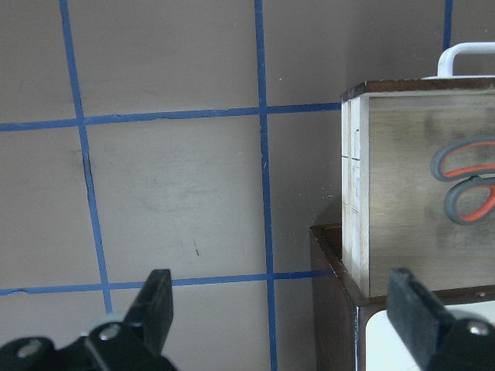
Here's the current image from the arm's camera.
Question: The distance from the gripper fingertips to the scissors is what? No need to be exact. Spell it out.
Answer: twelve inches

